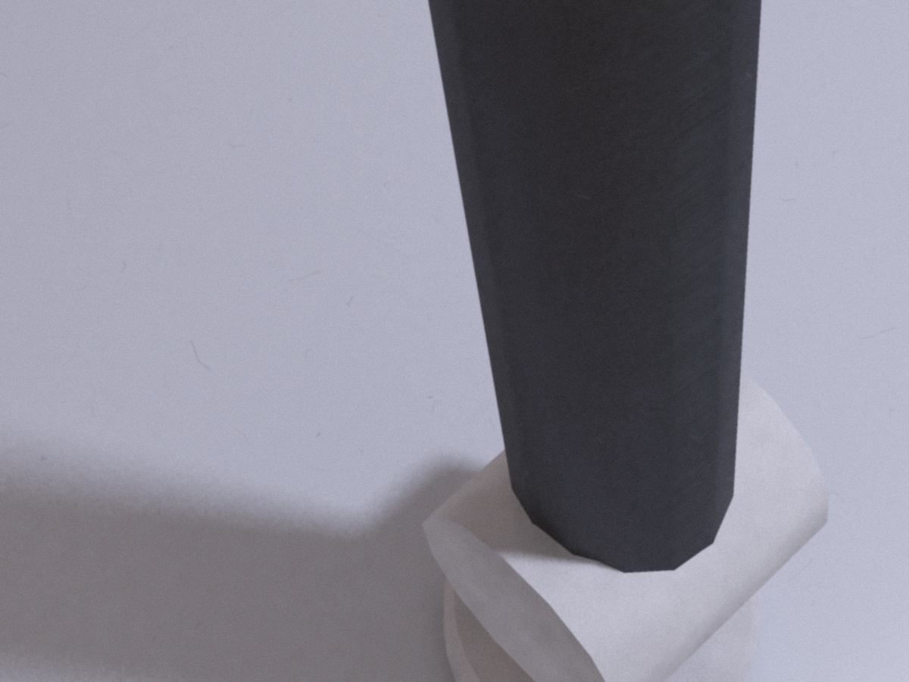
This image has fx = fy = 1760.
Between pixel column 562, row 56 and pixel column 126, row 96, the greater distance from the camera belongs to pixel column 126, row 96.
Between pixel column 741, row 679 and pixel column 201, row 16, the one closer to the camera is pixel column 741, row 679.
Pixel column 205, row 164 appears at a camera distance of 807 mm.
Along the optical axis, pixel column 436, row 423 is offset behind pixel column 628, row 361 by 304 mm.
